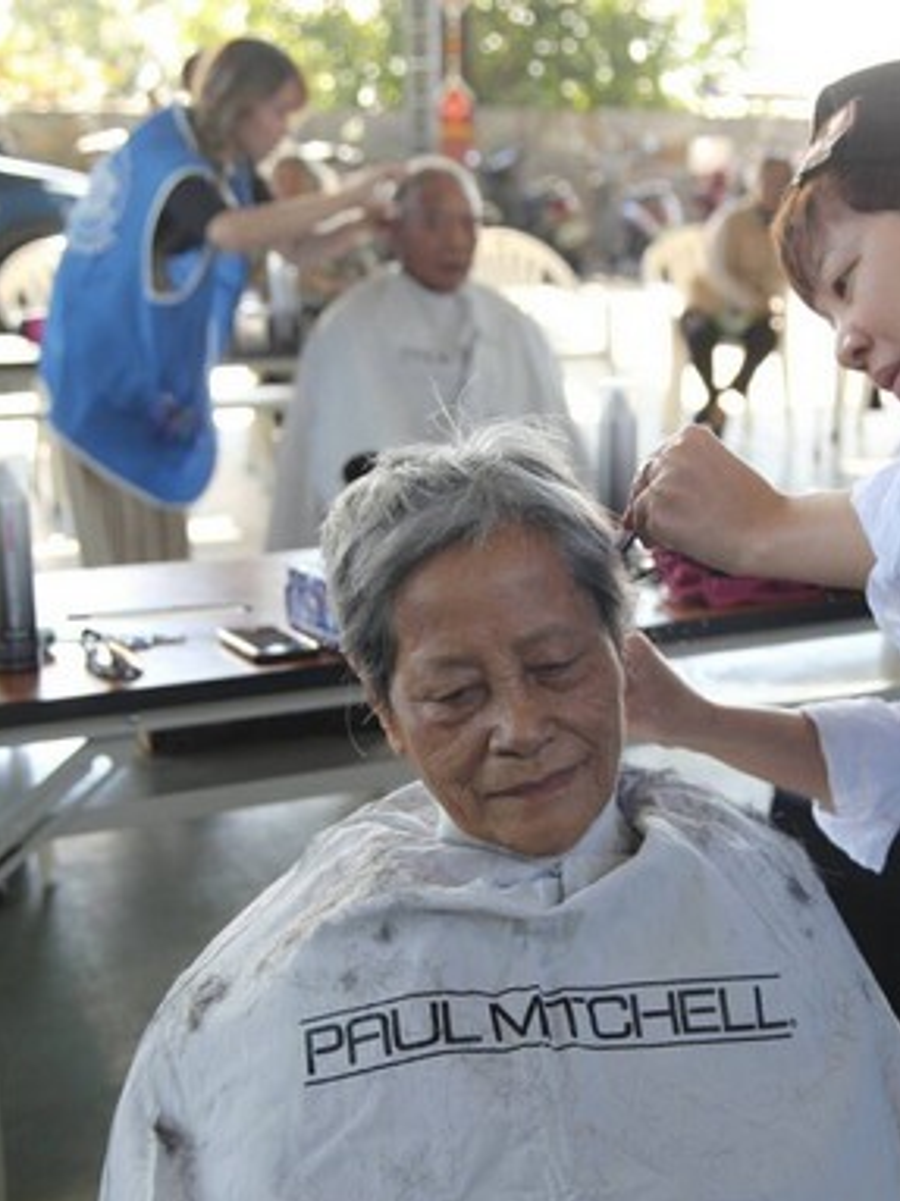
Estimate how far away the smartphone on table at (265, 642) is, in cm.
251.4
